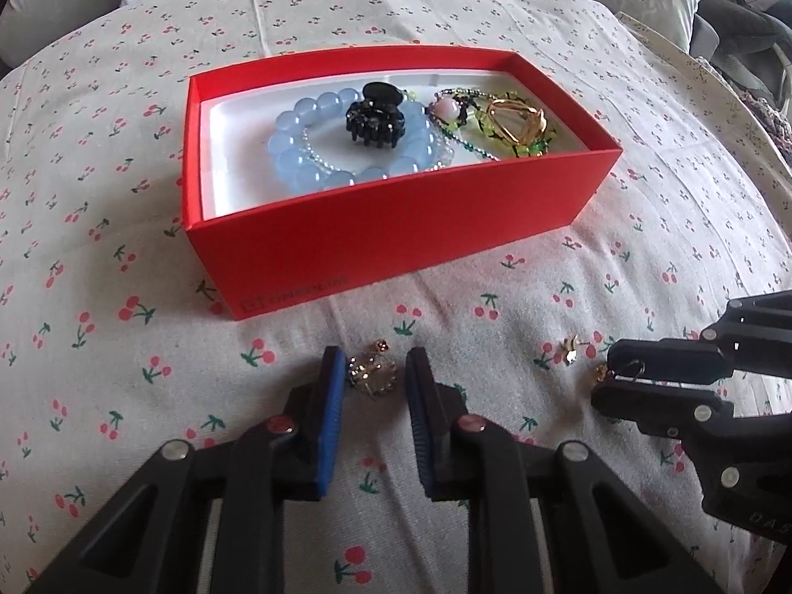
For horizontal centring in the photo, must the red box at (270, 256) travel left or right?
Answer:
Right.
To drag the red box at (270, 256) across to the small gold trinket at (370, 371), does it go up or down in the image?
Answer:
Down.
